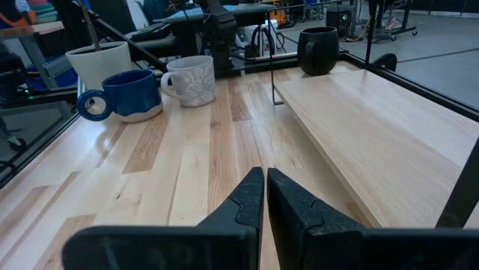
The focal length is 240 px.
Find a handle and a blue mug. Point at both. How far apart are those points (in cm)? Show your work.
Handle: at (92, 93), depth ≈ 50.8 cm
Blue mug: at (130, 96), depth ≈ 50.6 cm
Difference across the image ≈ 8.2 cm
Depth difference = 50.8 − 50.6 = 0.2 cm
Total distance = √(difference across the image² + depth difference²) = √(8.2² + 0.2²) = 8.2 cm
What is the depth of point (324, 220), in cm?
6.0
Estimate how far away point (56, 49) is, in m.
3.33
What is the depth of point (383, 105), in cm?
37.7
